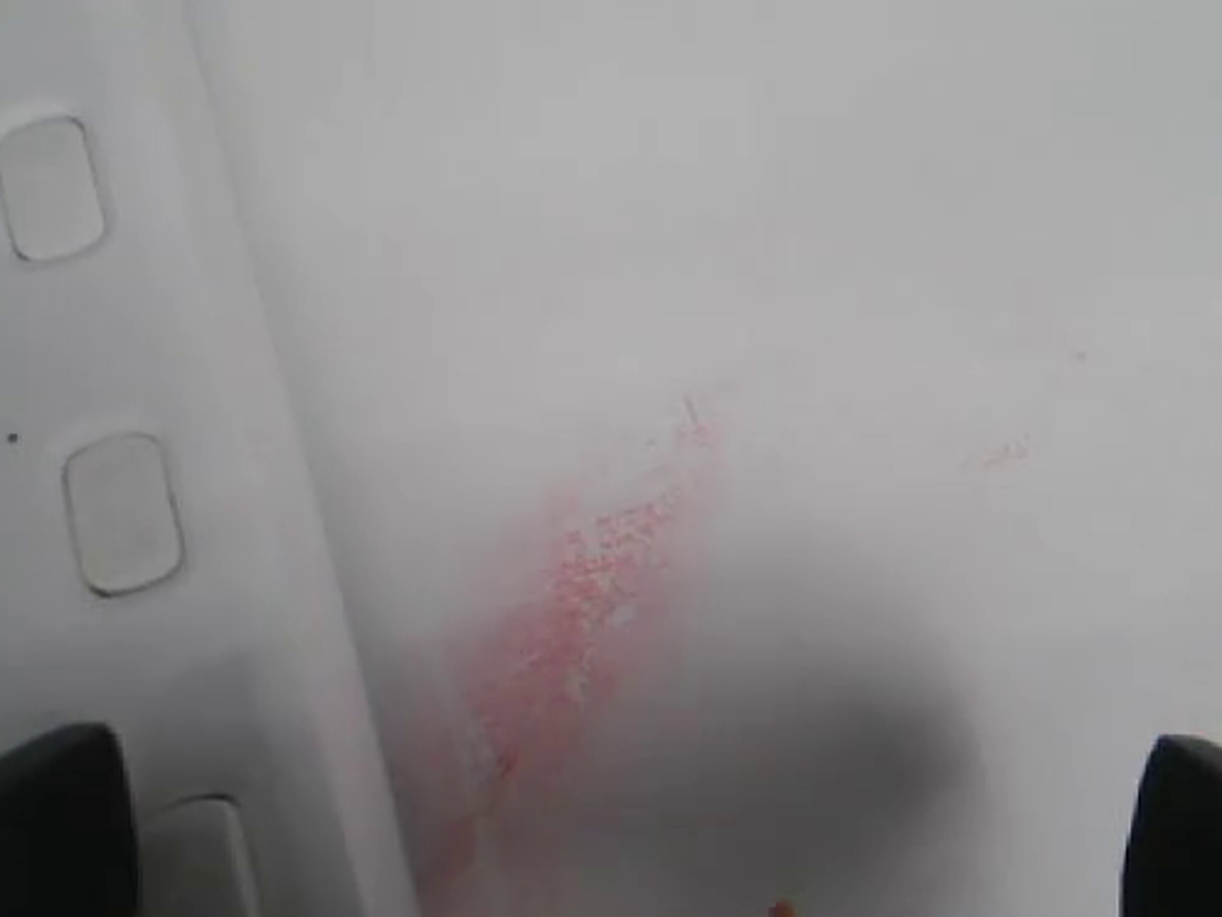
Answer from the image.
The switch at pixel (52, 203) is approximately 1.1 cm in width.
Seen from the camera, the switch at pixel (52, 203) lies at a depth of 14.1 cm.
